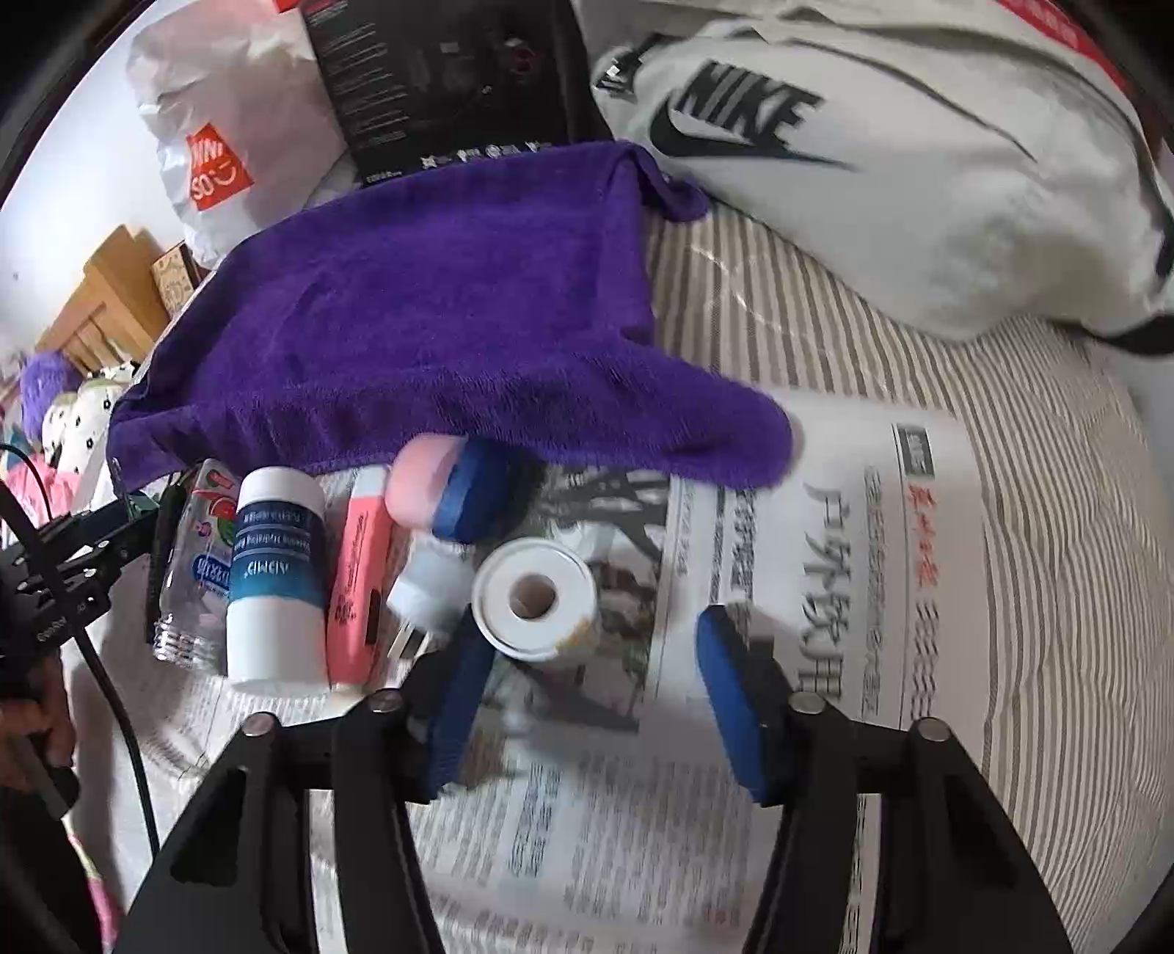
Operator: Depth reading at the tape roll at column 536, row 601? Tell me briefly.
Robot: Along the camera's viewing axis, the tape roll at column 536, row 601 is 4.4 inches out.
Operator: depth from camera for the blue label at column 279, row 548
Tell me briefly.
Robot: The distance between the lens and the blue label at column 279, row 548 is 4.6 inches.
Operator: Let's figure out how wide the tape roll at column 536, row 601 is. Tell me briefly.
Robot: The breadth of the tape roll at column 536, row 601 is about 1.2 inches.
